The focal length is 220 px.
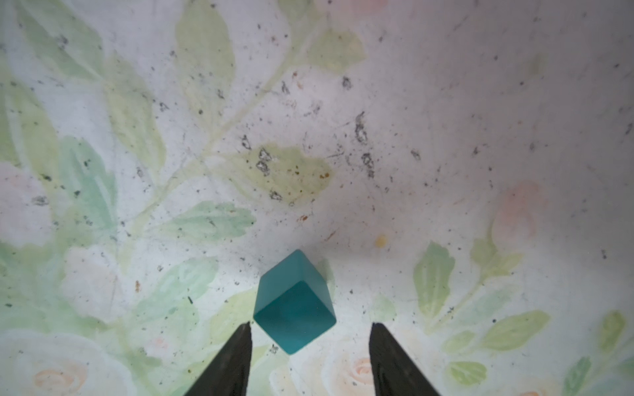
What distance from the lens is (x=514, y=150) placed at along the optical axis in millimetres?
125

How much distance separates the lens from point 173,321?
0.133m

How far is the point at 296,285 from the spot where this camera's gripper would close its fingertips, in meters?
0.020

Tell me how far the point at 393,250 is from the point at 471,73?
0.096 m

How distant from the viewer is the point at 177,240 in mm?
120

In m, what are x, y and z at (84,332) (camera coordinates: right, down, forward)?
(-0.132, 0.067, 0.129)

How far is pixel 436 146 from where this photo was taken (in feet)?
0.394

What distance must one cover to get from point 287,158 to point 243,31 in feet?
0.179

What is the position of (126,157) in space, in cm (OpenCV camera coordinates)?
(-8.8, -2.4, 10.6)

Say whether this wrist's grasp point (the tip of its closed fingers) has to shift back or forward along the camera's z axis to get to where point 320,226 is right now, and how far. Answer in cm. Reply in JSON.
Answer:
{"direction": "forward", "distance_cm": 3.1}

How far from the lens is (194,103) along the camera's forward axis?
0.337 ft

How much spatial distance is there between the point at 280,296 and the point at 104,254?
0.320 ft

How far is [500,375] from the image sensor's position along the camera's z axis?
0.576ft

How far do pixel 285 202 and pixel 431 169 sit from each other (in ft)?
0.271

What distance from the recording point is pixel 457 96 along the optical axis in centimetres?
11.4

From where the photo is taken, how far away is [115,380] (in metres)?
0.140

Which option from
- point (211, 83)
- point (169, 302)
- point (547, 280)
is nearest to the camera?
point (211, 83)

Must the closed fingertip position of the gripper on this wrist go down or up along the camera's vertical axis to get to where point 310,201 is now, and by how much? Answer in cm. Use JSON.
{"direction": "up", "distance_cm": 5.4}

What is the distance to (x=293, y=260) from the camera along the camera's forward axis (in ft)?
0.399

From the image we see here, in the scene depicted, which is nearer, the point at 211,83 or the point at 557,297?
the point at 211,83

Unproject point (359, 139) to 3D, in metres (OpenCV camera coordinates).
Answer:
(0.025, -0.034, 0.115)

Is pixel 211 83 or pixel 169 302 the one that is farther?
pixel 169 302

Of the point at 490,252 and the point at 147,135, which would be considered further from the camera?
the point at 490,252

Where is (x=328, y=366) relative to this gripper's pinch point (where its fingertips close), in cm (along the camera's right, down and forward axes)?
(1.3, 5.2, 6.0)

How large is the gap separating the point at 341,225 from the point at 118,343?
5.88 inches

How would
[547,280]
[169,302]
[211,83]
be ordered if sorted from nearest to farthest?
1. [211,83]
2. [169,302]
3. [547,280]
